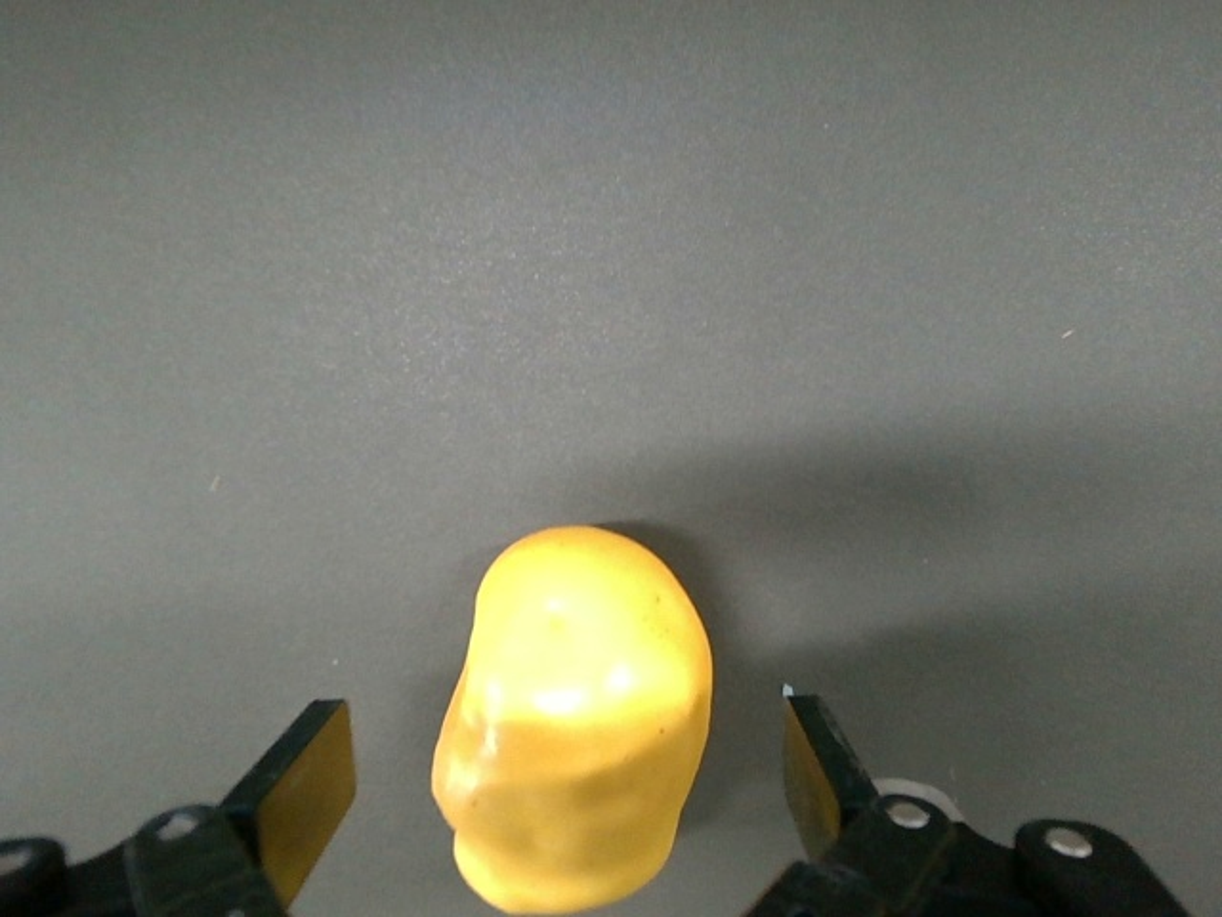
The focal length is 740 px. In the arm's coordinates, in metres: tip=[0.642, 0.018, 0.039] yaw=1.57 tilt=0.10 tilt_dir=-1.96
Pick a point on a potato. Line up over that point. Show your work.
Potato: pixel (575, 738)
Spot straight below the gripper: (570, 746)
Gap right in the image: about 0.003 m
Gap up in the image: about 0.008 m
Image right, in the arm's axes = (cos(yaw), sin(yaw)) = (cos(1.57), sin(1.57)) = (0.001, 1.000)
Image up, in the arm's axes = (-sin(yaw), cos(yaw)) = (-1.000, 0.001)
Move = gap right * image right + gap up * image up = 0.003 * (0.001, 1.000) + 0.008 * (-1.000, 0.001) = (-0.008, 0.003) m
Goal = tip + move = (0.642, 0.018) + (-0.008, 0.003) = (0.634, 0.021) m
Length of the move = sqrt((-0.008)^2 + 0.003^2) = 0.009 m
Lined up before the move (within 0.02 m)? 0.009 < 0.02, so yes
